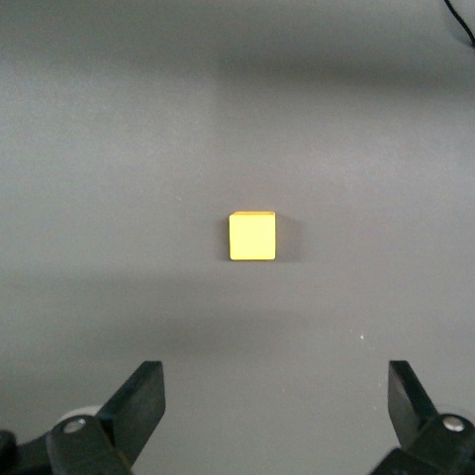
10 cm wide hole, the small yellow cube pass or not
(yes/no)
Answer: yes
